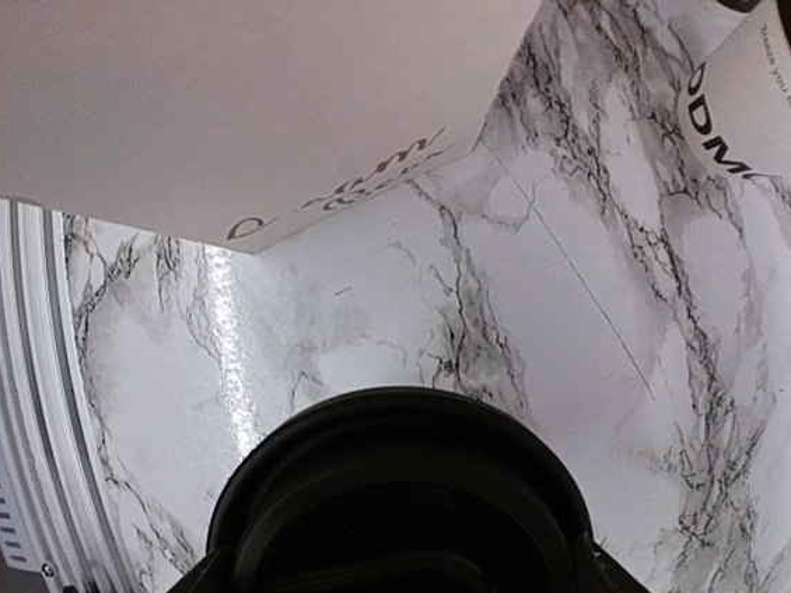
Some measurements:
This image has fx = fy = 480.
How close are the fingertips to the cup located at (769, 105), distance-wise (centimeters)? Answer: 20.0 cm.
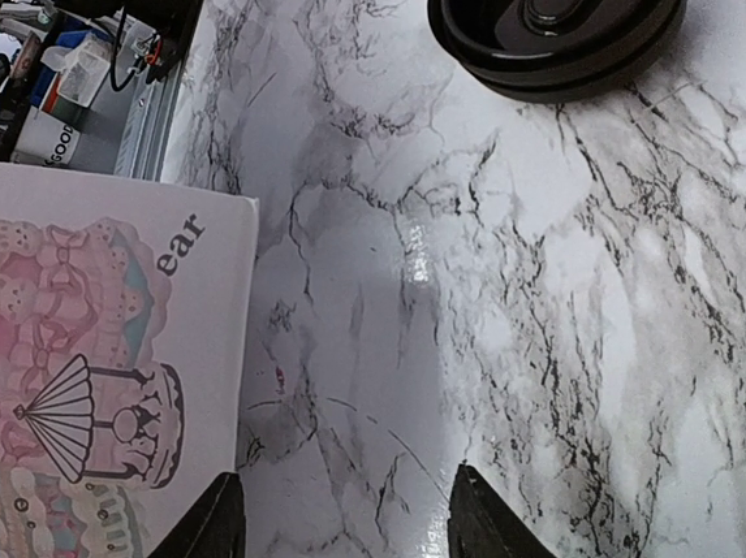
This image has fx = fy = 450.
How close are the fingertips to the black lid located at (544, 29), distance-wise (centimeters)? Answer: 15.2 cm.
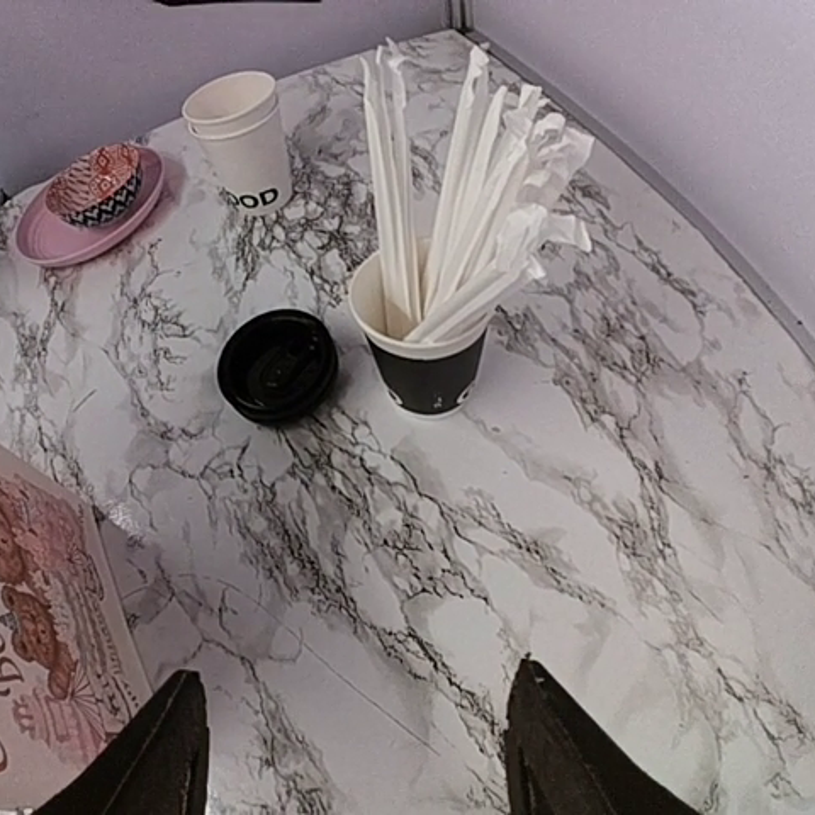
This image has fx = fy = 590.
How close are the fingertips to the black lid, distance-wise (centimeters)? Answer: 36.9 cm.
